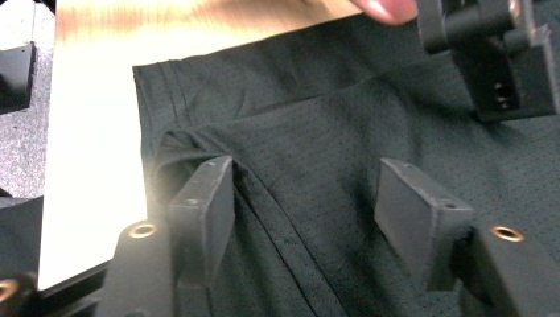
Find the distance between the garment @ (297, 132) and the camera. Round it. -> 0.12 meters
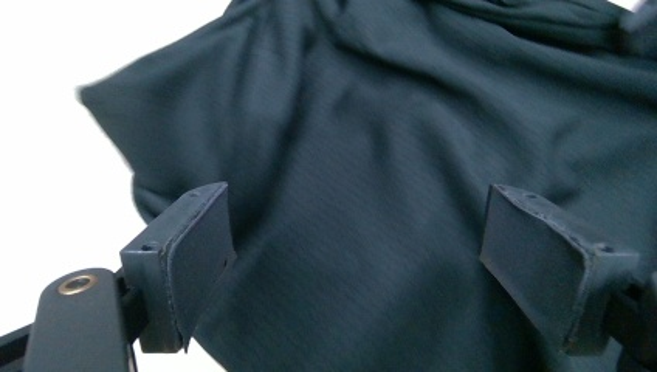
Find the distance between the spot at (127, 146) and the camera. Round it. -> 0.15 meters
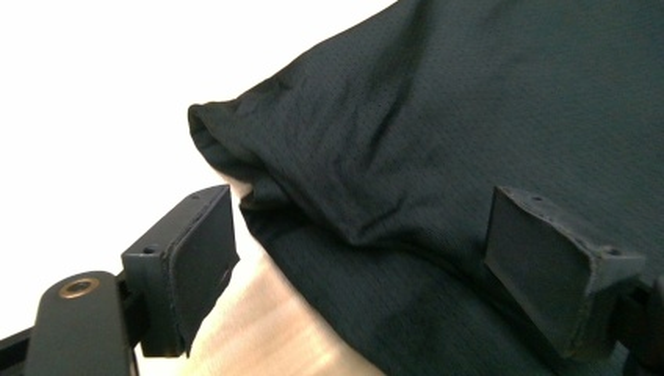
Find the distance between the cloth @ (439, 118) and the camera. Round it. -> 0.13 meters
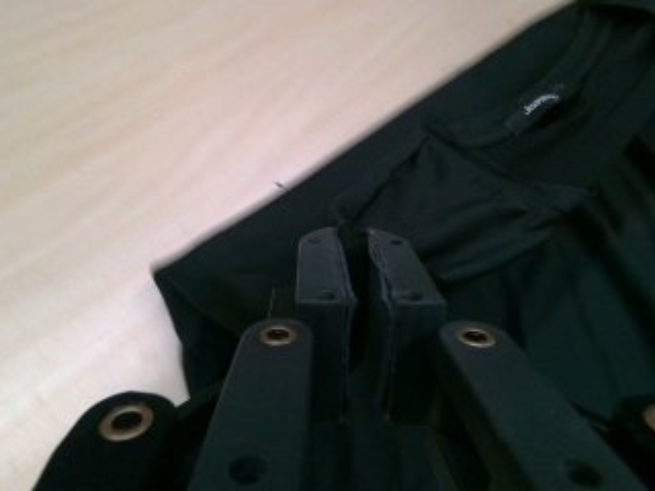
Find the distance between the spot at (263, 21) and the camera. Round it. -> 0.37 meters
